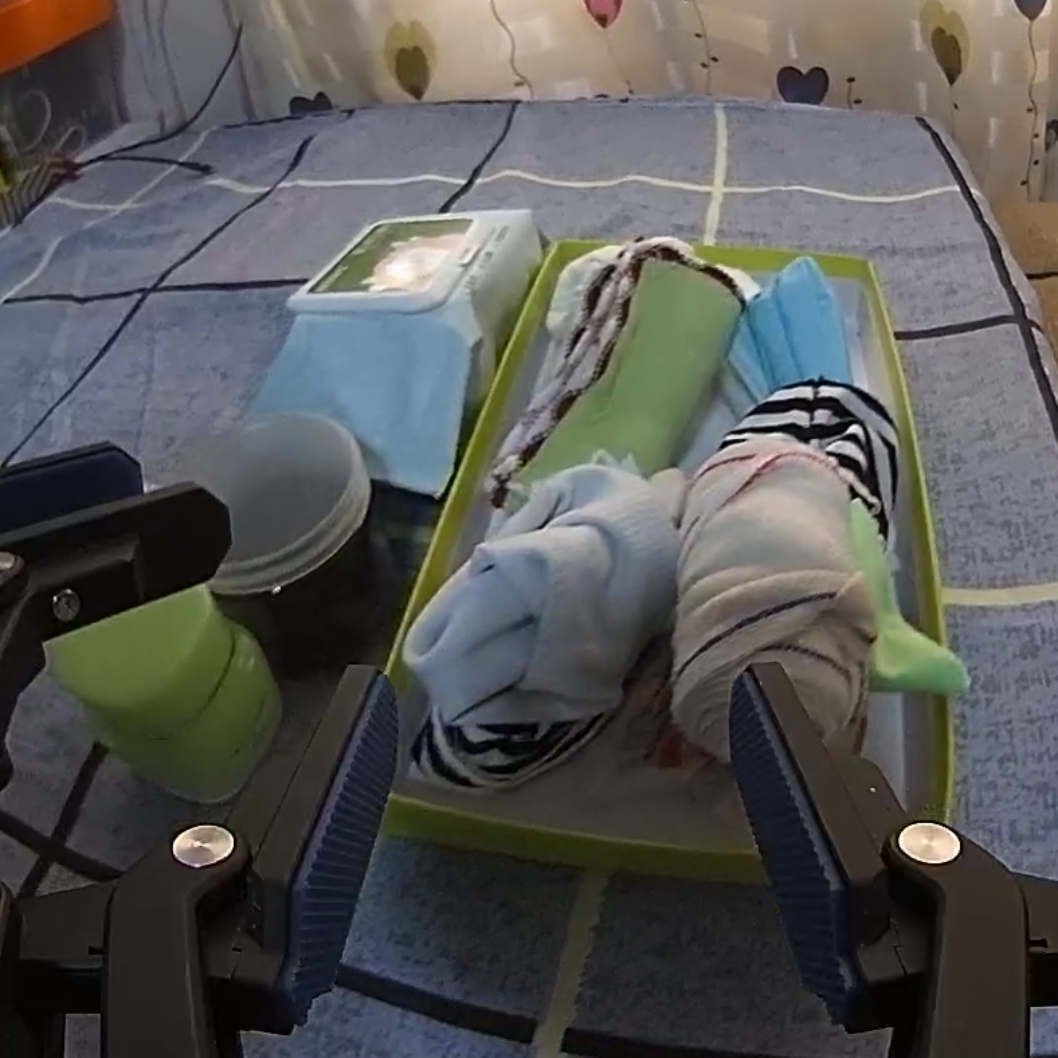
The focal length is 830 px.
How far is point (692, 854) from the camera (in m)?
0.18
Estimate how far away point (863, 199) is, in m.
0.48
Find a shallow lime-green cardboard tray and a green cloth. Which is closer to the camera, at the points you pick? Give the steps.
Shallow lime-green cardboard tray: at (414, 815), depth ~ 19.9 cm
Green cloth: at (638, 415), depth ~ 28.1 cm
Depths: 19.9 < 28.1
Closer: shallow lime-green cardboard tray
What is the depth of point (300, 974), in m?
0.07
